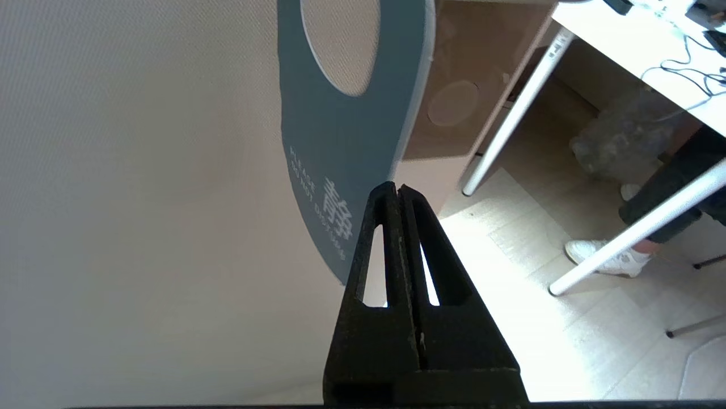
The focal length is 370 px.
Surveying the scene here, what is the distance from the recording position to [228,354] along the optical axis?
0.59 metres

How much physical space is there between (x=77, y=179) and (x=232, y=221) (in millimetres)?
111

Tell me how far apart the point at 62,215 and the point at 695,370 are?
1729 mm

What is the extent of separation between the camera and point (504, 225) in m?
1.44

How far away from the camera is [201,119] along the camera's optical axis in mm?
217

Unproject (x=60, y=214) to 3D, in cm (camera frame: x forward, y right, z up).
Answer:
(24.3, -20.0, -0.1)

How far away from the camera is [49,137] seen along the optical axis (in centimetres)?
19.6

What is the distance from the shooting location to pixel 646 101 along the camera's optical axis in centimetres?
145.4

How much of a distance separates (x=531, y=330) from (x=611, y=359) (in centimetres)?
27.9

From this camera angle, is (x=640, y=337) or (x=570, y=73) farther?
(x=570, y=73)

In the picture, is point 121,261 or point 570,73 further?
point 570,73

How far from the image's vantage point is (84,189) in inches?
9.14

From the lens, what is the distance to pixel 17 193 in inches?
8.61

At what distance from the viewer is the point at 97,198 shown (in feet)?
0.79

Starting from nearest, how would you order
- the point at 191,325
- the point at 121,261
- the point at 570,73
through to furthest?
1. the point at 121,261
2. the point at 191,325
3. the point at 570,73

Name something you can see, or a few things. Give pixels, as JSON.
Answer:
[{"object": "sign", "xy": [340, 142]}]

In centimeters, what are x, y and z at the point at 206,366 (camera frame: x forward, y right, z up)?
(60.8, -25.8, -25.2)

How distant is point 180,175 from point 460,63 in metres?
0.20
